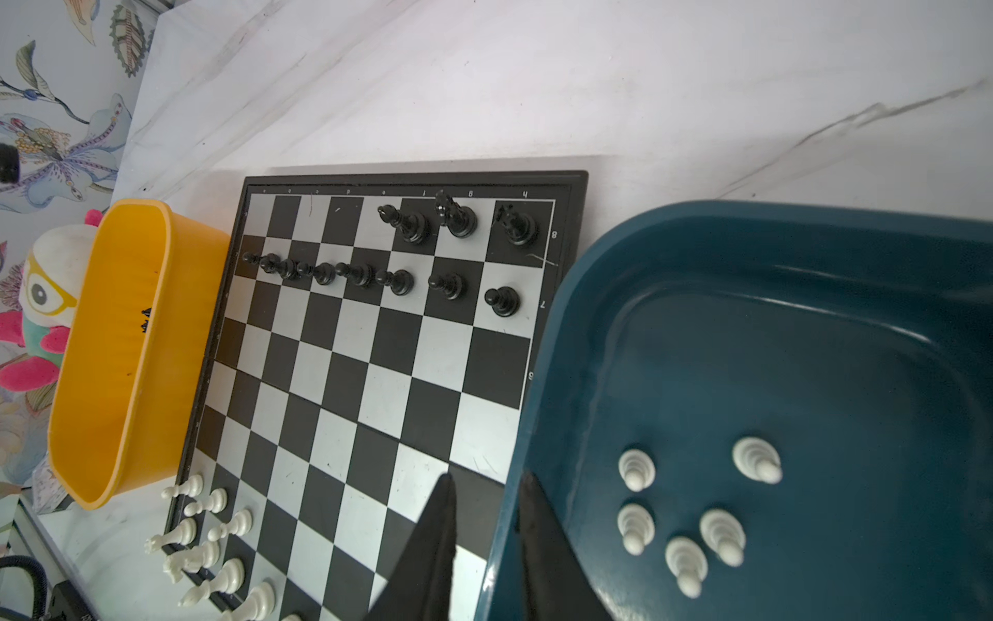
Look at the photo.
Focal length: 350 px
In image coordinates, the board at pixel (363, 389) lies on the following side of the gripper: left.
The board at pixel (363, 389), as compared with the blue tray at pixel (801, 326), is found further to the left in the image.
the blue tray at pixel (801, 326) is the destination; in depth from the camera, the board at pixel (363, 389) goes closer
